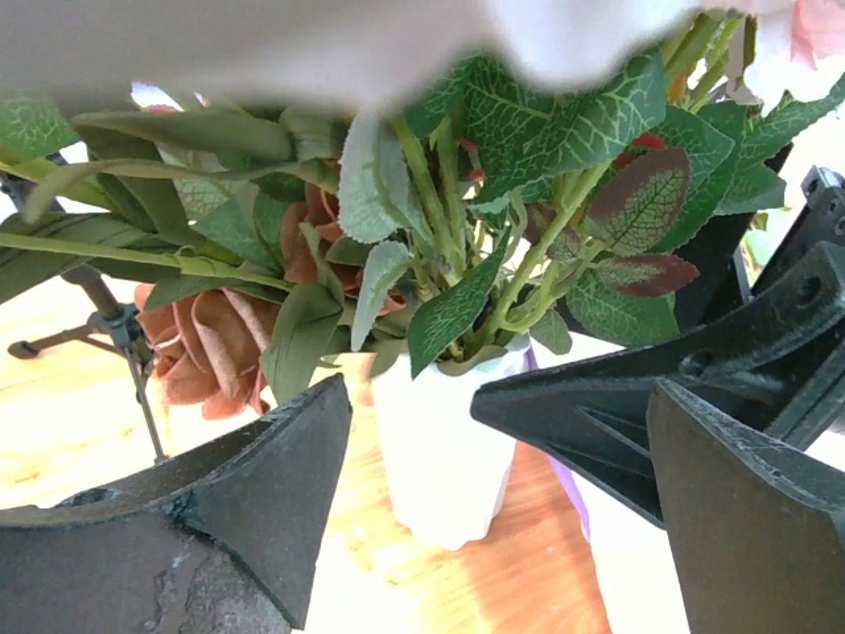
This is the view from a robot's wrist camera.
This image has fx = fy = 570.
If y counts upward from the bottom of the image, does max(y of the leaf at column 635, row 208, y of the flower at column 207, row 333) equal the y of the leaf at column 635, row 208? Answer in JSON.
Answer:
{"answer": "yes"}
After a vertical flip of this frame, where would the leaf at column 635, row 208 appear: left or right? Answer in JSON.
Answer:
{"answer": "right"}
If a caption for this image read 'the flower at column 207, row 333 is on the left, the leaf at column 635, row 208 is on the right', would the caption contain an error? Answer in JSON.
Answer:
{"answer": "no"}
